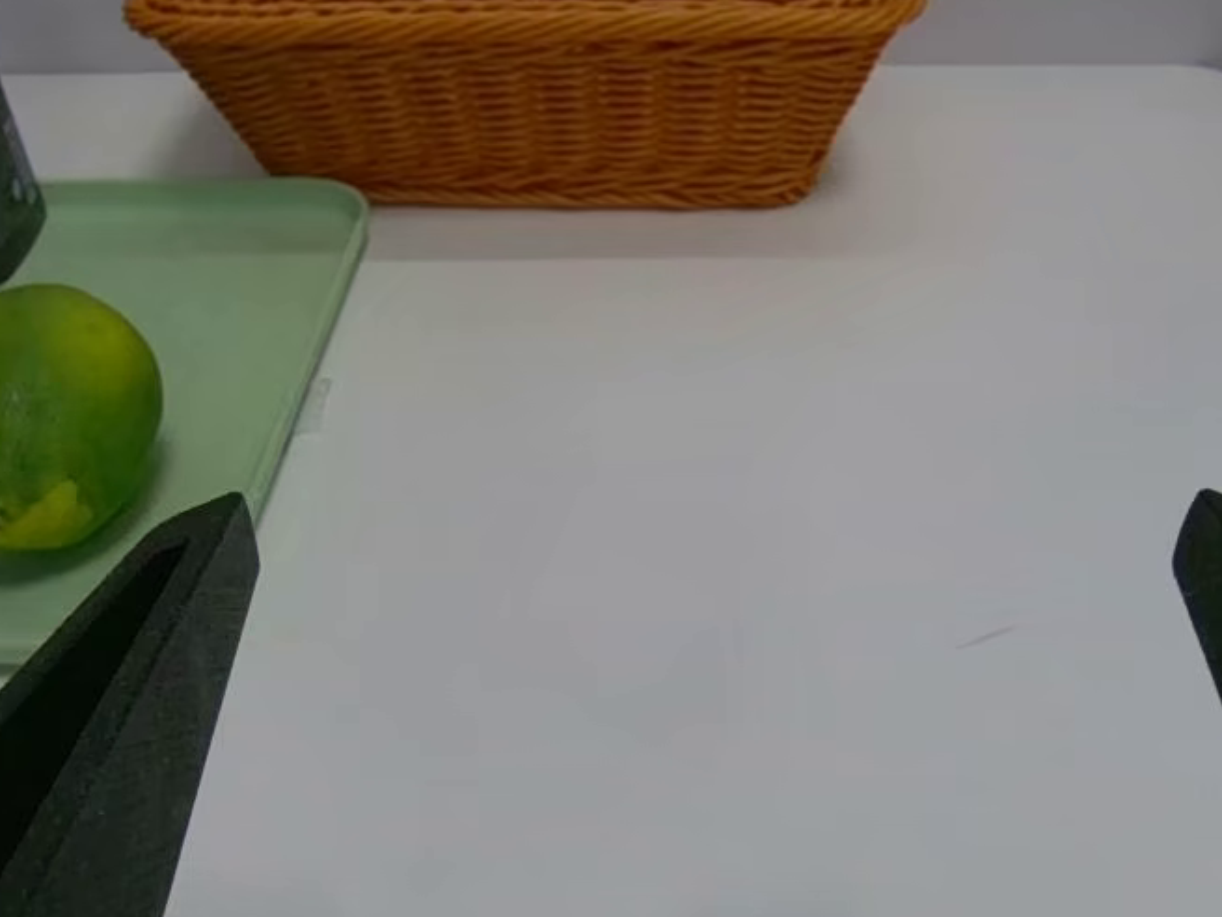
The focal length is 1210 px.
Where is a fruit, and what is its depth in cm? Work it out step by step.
Position in the image: (30, 401)
Edges: (31, 286), (31, 548)
Apparent span = 548 − 286 = 262 px
Physical span ≈ 6.9 cm
Depth = focal length × physical span / apparent span = 1210 × 6.9 / 262 = 31.9 cm
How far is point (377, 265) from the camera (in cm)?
45.6
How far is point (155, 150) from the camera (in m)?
0.54
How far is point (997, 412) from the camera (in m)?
0.38
